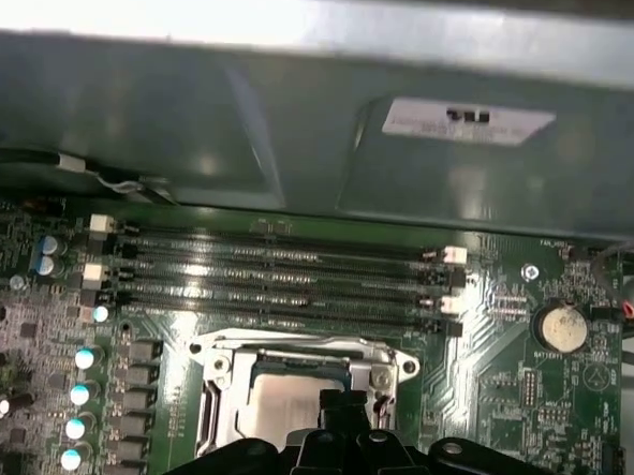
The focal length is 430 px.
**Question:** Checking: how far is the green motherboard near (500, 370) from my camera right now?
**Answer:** 0.187 m

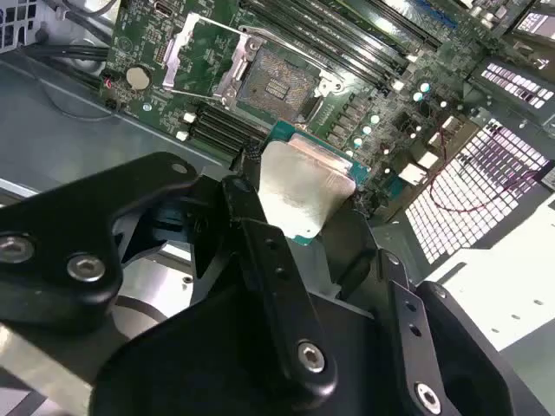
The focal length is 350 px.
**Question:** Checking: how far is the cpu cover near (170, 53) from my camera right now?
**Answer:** 0.247 m

